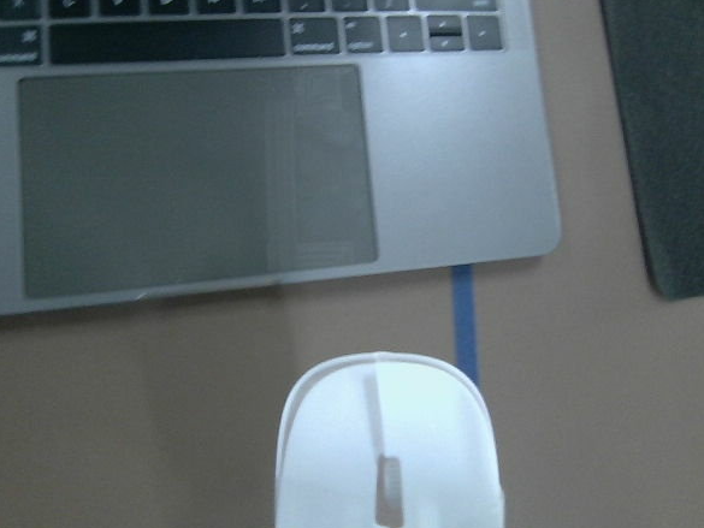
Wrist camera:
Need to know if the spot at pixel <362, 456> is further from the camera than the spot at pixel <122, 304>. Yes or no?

no

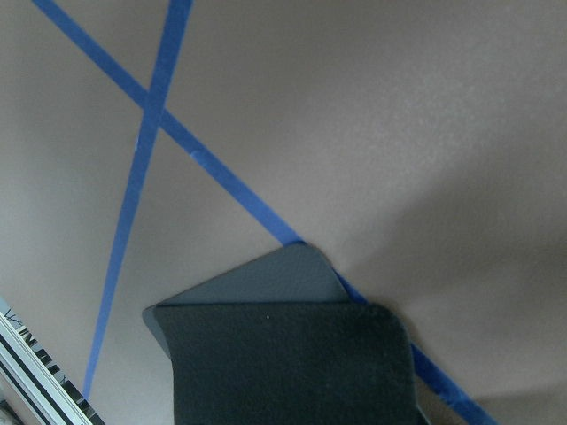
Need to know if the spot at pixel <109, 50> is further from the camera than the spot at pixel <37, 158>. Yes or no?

no

